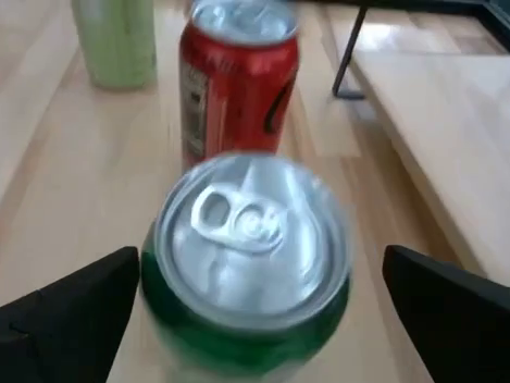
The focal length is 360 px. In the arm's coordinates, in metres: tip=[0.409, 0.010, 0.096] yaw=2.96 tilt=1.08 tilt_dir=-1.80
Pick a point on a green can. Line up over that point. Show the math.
Green can: at (246, 267)
Where the gripper would land: (267, 258)
Error right in the image: about -0.008 m
Error up in the image: about -0.011 m
Image right, in the arm's axes = (cos(yaw), sin(yaw)) = (cos(2.96), sin(2.96)) = (-0.984, 0.181)
Image up, in the arm's axes = (-sin(yaw), cos(yaw)) = (-0.181, -0.984)
Move = error right * image right + error up * image up = -0.008 * (-0.984, 0.181) + (-0.011) * (-0.181, -0.984) = (0.010, 0.009) m
Target = tip + move = (0.409, 0.010) + (0.010, 0.009) = (0.419, 0.019) m
Length of the move = sqrt(0.010^2 + 0.009^2) = 0.013 m
Already lined up (within 0.02 m)? 0.013 < 0.02, so yes
